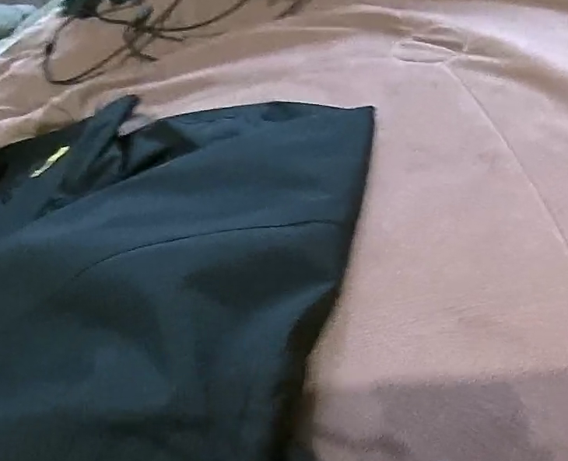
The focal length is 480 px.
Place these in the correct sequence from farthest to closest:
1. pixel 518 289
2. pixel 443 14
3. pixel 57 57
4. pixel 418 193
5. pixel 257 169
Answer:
pixel 57 57
pixel 443 14
pixel 257 169
pixel 418 193
pixel 518 289

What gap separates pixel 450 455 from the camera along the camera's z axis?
0.135 meters

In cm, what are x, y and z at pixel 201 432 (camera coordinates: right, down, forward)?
(-3.0, 7.0, 15.6)

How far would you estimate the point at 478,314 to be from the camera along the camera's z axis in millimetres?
168

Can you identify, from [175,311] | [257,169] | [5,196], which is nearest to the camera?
[175,311]

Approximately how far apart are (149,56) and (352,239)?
0.365 metres

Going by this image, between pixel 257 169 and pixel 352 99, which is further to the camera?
pixel 352 99

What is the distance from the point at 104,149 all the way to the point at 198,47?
0.170 metres

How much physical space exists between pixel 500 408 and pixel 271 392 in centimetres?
7.9

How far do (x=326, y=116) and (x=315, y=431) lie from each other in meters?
0.186

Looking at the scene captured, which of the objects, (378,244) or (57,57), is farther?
(57,57)

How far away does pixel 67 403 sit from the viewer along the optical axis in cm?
18.0

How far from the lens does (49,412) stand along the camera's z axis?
0.179 metres

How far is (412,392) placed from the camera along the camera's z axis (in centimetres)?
15.5

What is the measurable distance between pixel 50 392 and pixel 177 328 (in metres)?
0.070

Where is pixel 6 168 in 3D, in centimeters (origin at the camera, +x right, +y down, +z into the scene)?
(-28.7, -8.2, 44.3)

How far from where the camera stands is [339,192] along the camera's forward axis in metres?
0.233

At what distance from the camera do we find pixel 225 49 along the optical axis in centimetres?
42.5

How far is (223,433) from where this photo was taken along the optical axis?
6.03 inches

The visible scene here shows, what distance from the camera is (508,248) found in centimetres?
18.4

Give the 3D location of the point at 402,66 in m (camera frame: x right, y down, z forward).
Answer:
(0.078, -0.118, 0.315)

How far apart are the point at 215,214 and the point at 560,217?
0.167m

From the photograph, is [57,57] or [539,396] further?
[57,57]
